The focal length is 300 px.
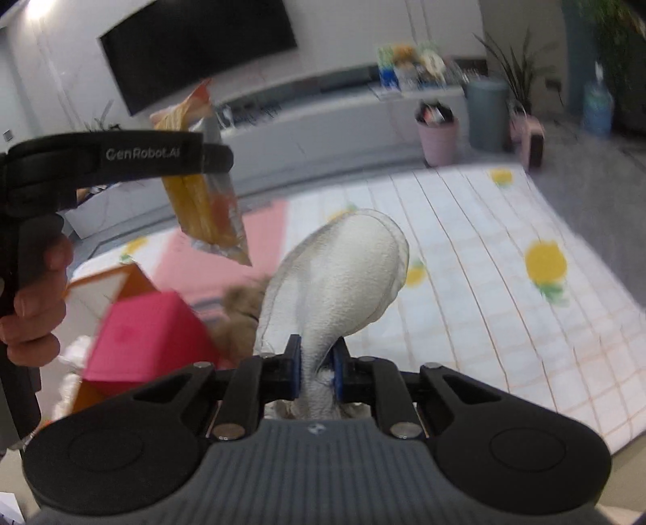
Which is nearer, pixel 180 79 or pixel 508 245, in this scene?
pixel 508 245

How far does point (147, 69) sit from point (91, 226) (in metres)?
1.350

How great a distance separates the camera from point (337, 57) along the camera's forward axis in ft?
4.667

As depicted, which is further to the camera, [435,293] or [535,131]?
[535,131]

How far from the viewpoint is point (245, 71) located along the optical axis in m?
1.476

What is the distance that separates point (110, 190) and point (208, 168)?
2174mm

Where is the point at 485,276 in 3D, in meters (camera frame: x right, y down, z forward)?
(0.220, 0.005, 0.356)

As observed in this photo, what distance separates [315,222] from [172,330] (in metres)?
0.326

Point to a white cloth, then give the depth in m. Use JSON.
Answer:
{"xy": [343, 279], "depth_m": 0.132}

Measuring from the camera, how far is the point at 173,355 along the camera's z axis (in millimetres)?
278

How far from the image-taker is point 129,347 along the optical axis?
267 millimetres

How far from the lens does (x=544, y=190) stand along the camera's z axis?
104.8cm

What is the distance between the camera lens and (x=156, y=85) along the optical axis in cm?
139.9

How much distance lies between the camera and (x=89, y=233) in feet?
6.570

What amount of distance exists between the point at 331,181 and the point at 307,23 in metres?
0.970

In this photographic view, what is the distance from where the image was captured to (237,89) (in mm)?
1562

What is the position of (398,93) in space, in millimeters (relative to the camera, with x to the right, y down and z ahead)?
(446, -988, 1420)

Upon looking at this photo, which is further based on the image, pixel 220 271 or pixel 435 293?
pixel 220 271
